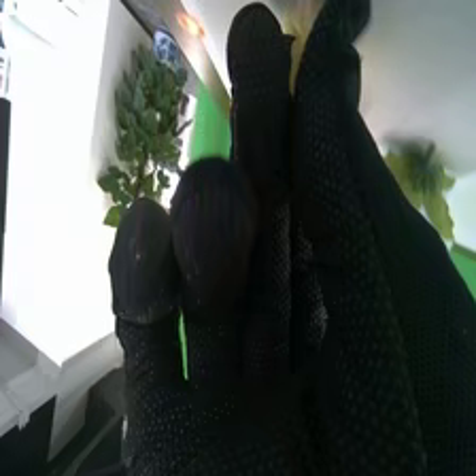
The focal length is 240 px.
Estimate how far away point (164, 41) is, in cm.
265.7
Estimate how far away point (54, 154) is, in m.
2.367
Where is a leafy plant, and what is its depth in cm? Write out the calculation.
Location: (143, 117)
Edge pixels: (118, 134), (178, 145)
Size in the image = sqrt((178 - 118)**2 + (145 - 134)**2) = 61 px
Actual size ~ 66.4 cm
Depth = focal length * actual size / size in the image = 240 * 66.4 / 61 = 261.2 cm
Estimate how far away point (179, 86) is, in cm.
276.6
